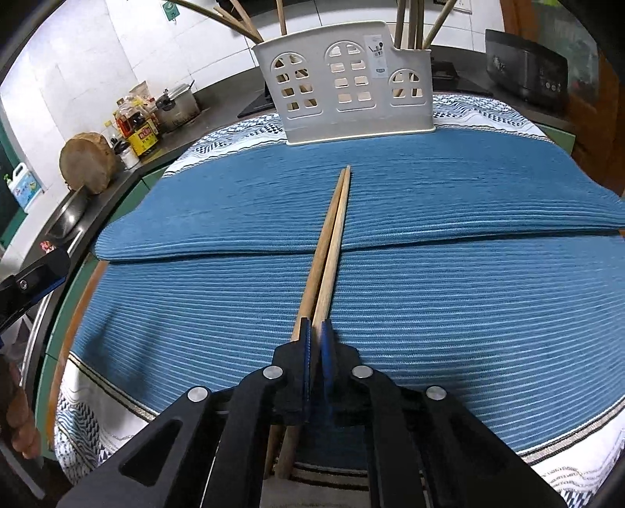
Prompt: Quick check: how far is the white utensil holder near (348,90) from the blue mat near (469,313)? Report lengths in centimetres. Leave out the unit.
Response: 24.0

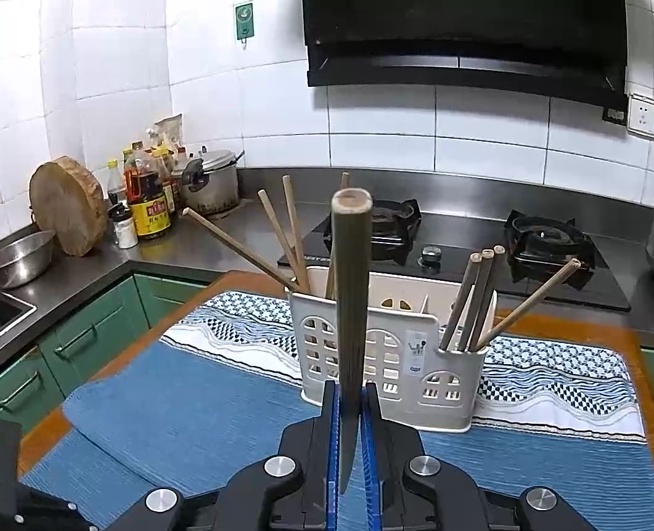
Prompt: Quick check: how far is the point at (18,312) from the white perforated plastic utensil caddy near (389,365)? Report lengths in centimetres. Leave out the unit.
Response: 90.2

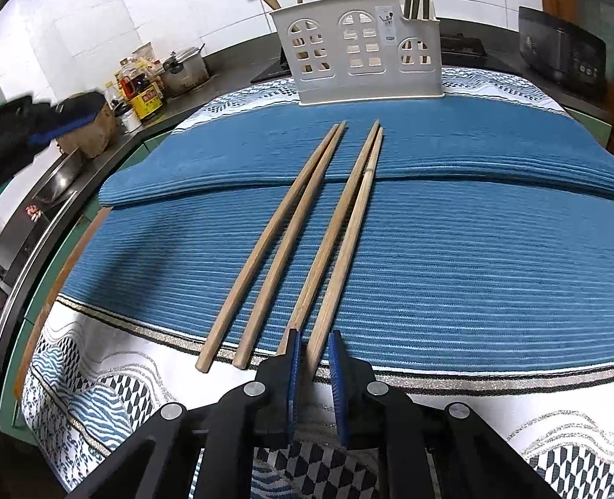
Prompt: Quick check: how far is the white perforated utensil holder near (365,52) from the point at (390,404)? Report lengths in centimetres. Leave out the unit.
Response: 33.1

